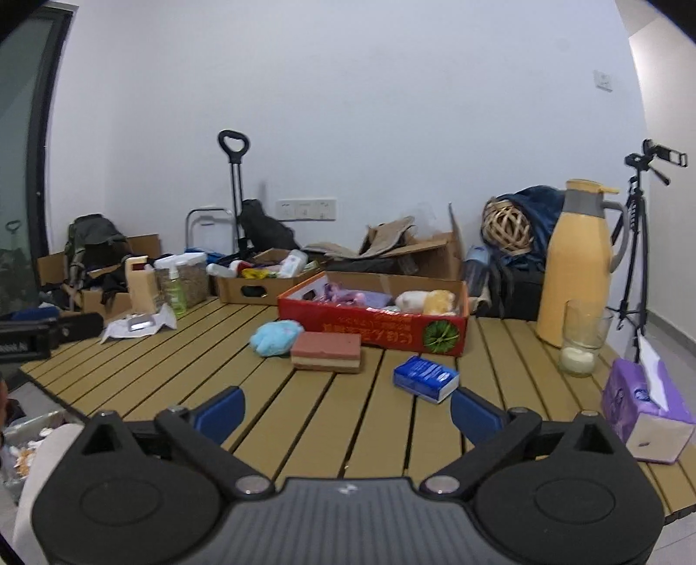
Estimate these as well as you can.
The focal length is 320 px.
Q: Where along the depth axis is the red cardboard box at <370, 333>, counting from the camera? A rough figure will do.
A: 0.53 meters
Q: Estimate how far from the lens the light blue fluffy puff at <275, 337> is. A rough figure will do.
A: 0.50 meters
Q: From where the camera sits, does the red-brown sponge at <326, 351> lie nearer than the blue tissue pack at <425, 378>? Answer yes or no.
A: no
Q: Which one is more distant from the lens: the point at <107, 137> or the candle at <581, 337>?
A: the point at <107, 137>
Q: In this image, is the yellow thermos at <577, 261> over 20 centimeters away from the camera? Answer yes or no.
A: yes
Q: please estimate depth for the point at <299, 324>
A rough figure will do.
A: 0.56 meters
